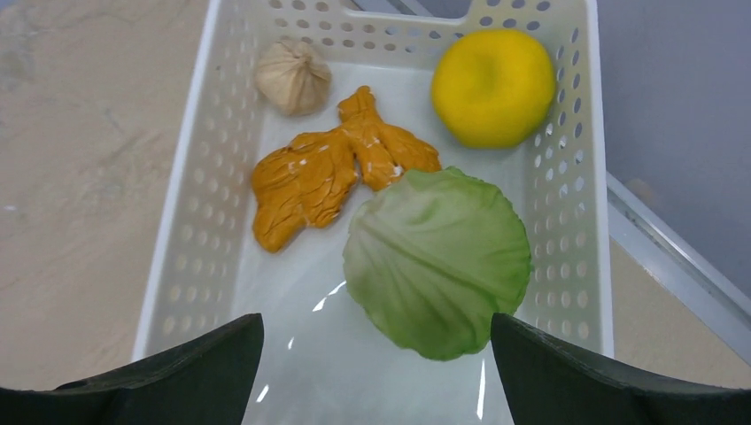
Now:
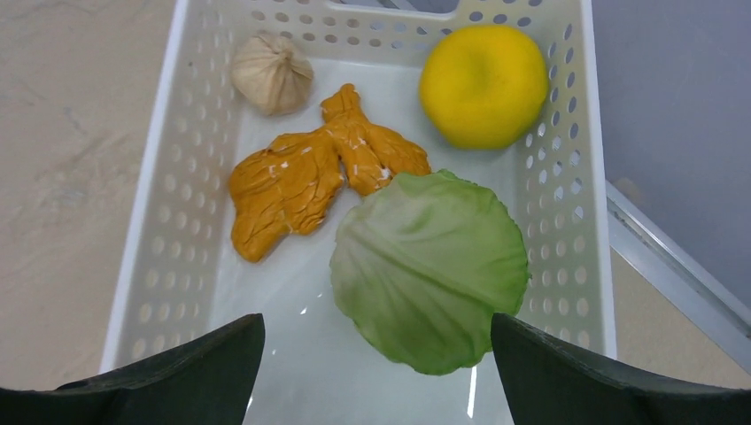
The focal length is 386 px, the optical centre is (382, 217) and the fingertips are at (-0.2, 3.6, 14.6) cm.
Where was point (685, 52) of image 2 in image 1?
[693, 54]
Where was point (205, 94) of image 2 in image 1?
[231, 95]
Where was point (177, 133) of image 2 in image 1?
[206, 131]
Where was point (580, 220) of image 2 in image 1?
[582, 216]
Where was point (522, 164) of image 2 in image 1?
[530, 163]
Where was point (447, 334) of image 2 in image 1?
[450, 320]
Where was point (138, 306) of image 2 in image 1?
[169, 288]
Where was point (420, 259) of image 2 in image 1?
[425, 249]
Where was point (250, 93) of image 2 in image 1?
[272, 95]
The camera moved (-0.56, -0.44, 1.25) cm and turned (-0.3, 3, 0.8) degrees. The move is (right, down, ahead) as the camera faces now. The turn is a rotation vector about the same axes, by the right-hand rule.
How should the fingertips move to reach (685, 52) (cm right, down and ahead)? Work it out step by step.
Match in image 1: (693, 54)
Lens distortion: small
Without the rotation = (693, 54) rotated by (0.3, -3, -0.8) degrees = (659, 54)
Disparity in x = 659 - 685 = -26 px
Pixels from centre = 659 - 382 = 277 px
Depth = (focal length · move right - pixels from centre · move ahead) / disparity = (386 · (-0.56) - 277 · 1.25) / (-26) = (-216.16 - 346.25) / (-26) = -562.41 / (-26) = 21.6 cm
Right of the camera ≈ 17.3 cm
Down from the camera ≈ -9.4 cm
Offset = (right, down, depth) - fingertips = (17.3, -9.4, 21.6) - (-0.2, 3.6, 14.6) = (17.5, -13.0, 7.0) cm
Would the fingertips close on that exact spot? no
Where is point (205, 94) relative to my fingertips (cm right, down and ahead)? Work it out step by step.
Match in image 1: (231, 95)
Lens distortion: small
Without the rotation = (231, 95) rotated by (0.3, -3, -0.8) degrees = (205, 92)
Disparity in y = 92 - 94 = -2 px, too small to triangulate
Estimated depth ≈ 20.6 cm
Right of the camera ≈ -9.6 cm
Down from the camera ≈ -6.7 cm
Offset = (right, down, depth) - fingertips = (-9.6, -6.7, 20.6) - (-0.2, 3.6, 14.6) = (-9.4, -10.3, 6.0) cm
Would the fingertips close on that exact spot? no
